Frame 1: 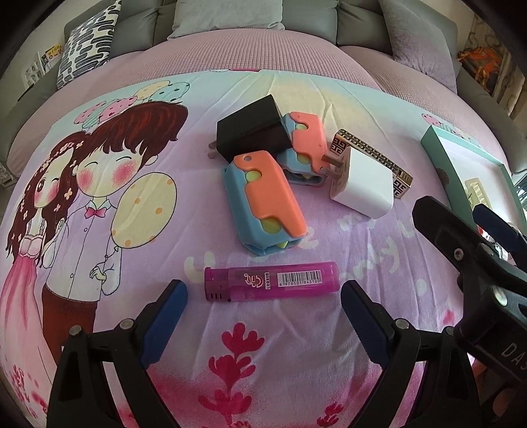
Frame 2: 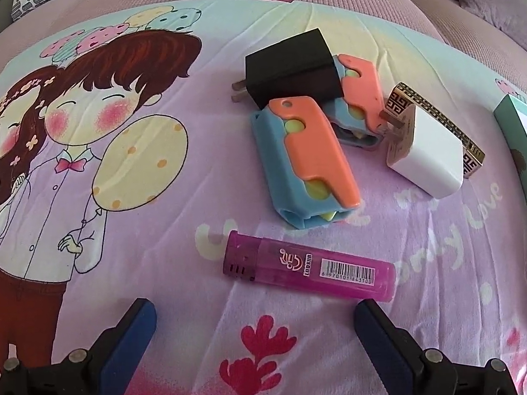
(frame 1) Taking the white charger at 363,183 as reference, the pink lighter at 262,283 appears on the left side in the photo.
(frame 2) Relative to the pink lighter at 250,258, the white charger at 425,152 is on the right in the image.
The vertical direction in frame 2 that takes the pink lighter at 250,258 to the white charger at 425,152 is up.
